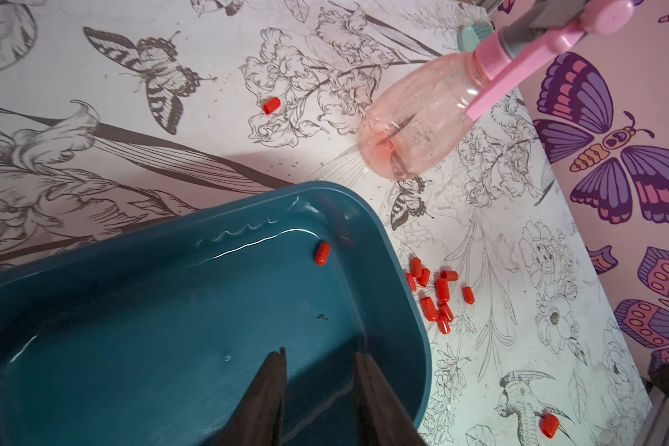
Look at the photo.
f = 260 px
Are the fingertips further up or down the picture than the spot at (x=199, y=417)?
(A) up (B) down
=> (A)
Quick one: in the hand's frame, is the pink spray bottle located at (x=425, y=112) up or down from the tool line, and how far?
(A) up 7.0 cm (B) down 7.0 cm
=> (A)
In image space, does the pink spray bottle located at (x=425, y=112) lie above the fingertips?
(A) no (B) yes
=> (B)
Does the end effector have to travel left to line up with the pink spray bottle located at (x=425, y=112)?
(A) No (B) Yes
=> (A)
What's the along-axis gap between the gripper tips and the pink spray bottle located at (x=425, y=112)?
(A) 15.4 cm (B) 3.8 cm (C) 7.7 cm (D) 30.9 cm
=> (A)
